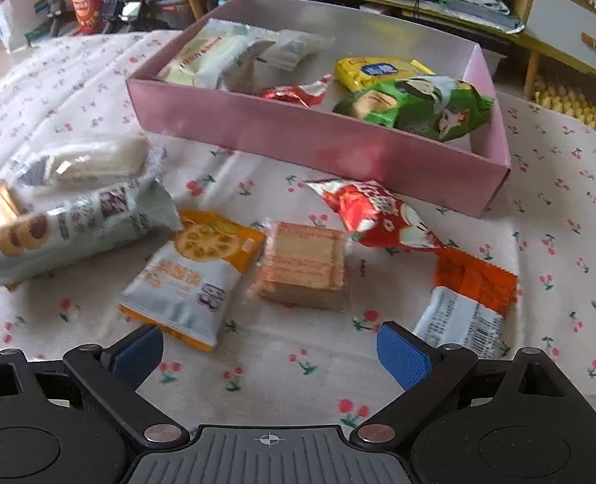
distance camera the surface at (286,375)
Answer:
15.7 centimetres.
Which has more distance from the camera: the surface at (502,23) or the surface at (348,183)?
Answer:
The surface at (502,23).
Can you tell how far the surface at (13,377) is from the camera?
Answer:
6.5 centimetres.
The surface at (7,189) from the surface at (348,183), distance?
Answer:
24.6 centimetres.
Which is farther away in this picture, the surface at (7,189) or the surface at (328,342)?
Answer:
The surface at (7,189).
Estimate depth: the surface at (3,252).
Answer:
14.3 centimetres.
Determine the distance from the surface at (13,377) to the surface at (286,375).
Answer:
11.5 centimetres.
